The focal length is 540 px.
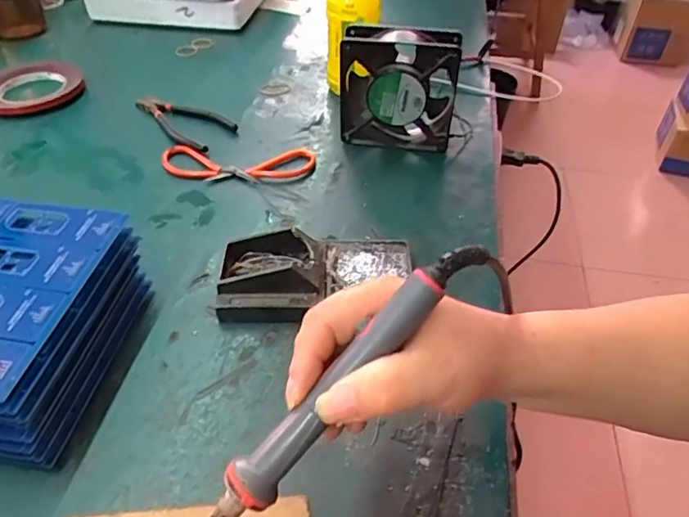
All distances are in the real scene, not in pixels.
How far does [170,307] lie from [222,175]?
0.175m

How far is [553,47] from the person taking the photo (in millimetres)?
2154

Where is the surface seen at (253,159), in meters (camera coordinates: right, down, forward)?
(-0.111, -0.121, 0.656)

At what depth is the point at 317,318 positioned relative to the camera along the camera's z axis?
26.3 cm

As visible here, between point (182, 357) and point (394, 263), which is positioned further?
point (394, 263)

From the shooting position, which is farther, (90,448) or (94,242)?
(94,242)

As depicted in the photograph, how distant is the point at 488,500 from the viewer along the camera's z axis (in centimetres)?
33.7

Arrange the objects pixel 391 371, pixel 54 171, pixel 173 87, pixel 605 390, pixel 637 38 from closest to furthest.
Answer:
1. pixel 391 371
2. pixel 605 390
3. pixel 54 171
4. pixel 173 87
5. pixel 637 38

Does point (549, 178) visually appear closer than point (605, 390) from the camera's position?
No

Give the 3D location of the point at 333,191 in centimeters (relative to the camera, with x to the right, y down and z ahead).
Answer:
(-1.1, -6.8, 55.2)

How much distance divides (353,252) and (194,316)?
0.146m

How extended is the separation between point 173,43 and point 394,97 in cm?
45.8

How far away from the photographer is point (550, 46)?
2.124 meters

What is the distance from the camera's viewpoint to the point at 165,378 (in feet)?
1.316

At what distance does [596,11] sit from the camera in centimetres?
206.3

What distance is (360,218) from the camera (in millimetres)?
521

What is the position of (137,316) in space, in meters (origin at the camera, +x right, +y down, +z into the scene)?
(-0.167, 0.046, 0.434)

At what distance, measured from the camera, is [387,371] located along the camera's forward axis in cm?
23.7

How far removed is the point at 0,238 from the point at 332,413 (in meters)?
0.309

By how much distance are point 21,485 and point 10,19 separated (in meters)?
0.756

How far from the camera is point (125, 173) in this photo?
0.572m

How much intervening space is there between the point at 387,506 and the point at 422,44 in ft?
1.354

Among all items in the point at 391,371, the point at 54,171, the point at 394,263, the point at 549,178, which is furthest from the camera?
the point at 549,178
